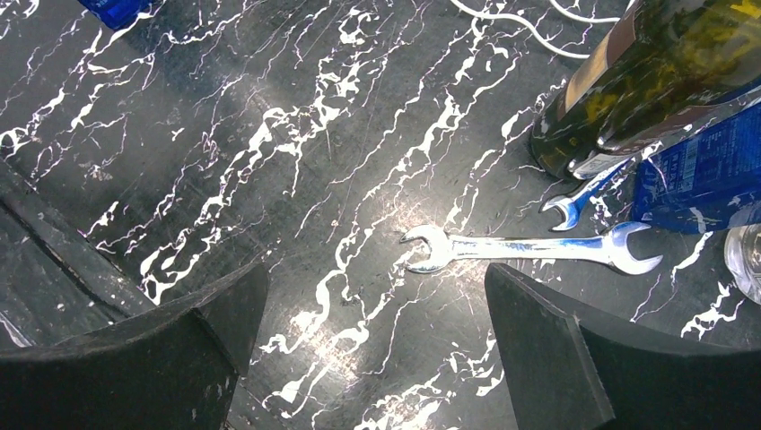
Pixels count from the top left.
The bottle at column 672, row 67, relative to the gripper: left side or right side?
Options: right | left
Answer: right
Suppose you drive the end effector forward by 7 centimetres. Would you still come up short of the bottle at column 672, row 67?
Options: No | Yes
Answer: Yes
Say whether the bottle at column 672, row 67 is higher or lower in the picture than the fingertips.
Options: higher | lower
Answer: higher
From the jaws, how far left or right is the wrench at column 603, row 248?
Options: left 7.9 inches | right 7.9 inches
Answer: right 7.9 inches
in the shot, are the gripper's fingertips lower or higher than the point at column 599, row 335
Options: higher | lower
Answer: higher
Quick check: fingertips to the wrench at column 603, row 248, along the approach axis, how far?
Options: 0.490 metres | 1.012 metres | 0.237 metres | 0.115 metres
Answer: 0.115 metres
